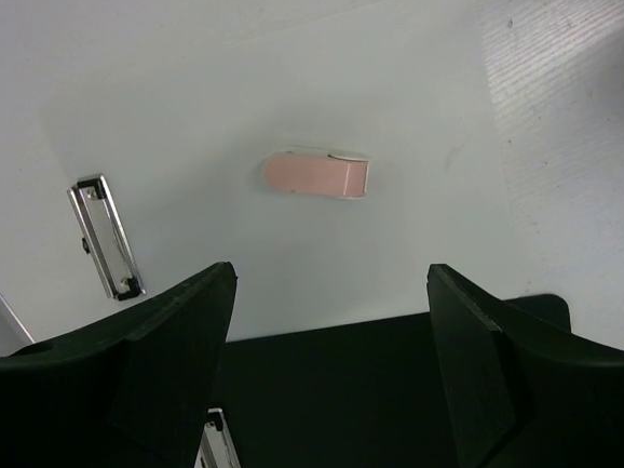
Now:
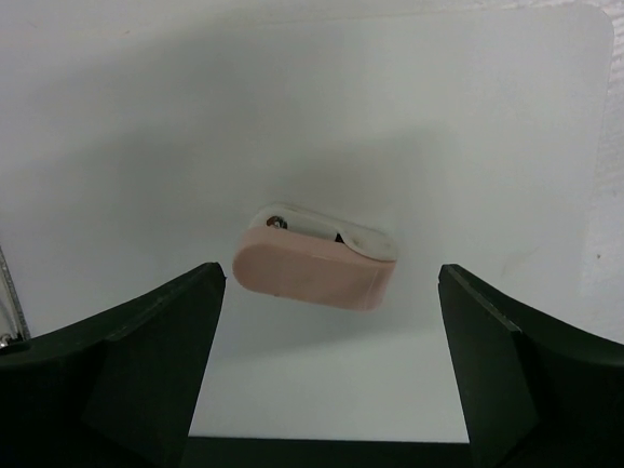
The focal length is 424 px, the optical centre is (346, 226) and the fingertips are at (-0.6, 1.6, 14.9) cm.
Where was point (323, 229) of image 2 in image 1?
[318, 153]
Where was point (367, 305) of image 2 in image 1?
[354, 193]
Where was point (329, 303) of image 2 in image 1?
[326, 191]
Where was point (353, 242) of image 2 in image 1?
[338, 155]
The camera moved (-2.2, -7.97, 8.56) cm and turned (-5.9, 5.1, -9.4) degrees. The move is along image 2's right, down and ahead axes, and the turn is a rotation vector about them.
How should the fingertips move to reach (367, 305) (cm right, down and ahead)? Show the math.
Same point in image 1: (354, 193)
Lens distortion: small
With the camera's turn undone = (354, 193) rotated by (5.9, -5.1, 9.4) degrees = (325, 147)
Shift in y = 147 - 305 = -158 px
Pixels from centre = 147 - 226 = -79 px
Depth = (focal length · move down - pixels from centre · move ahead) / shift = (424 · (-7.97) - (-79) · 8.56) / (-158) = (-3379.28 - (-676.24)) / (-158) = -2703.04 / (-158) = 17.1 cm
Right of the camera = (x - centre x) · depth / focal length = (367 - 346) · 17.1 / 424 = 0.8 cm
Down from the camera = (y - centre y) · depth / focal length = (305 - 226) · 17.1 / 424 = 3.2 cm
Offset = (right, down, depth) - fingertips = (0.8, 3.2, 17.1) - (-0.6, 1.6, 14.9) = (1.4, 1.6, 2.2) cm
Would the fingertips close on that exact spot? no
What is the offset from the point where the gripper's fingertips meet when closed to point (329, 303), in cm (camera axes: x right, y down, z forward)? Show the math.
Same point in image 1: (326, 191)
Lens distortion: small
With the camera's turn undone = (326, 191) rotated by (5.9, -5.1, 9.4) degrees = (297, 140)
Shift in y = 140 - 303 = -163 px
Pixels from centre = 140 - 226 = -86 px
Depth = (focal length · move down - pixels from centre · move ahead) / shift = (424 · (-7.97) - (-86) · 8.56) / (-163) = (-3379.28 - (-736.16)) / (-163) = -2643.12 / (-163) = 16.2 cm
Right of the camera = (x - centre x) · depth / focal length = (329 - 346) · 16.2 / 424 = -0.6 cm
Down from the camera = (y - centre y) · depth / focal length = (303 - 226) · 16.2 / 424 = 2.9 cm
Offset = (right, down, depth) - fingertips = (-0.6, 2.9, 16.2) - (-0.6, 1.6, 14.9) = (0.0, 1.3, 1.3) cm
Would the fingertips close on that exact spot? maybe
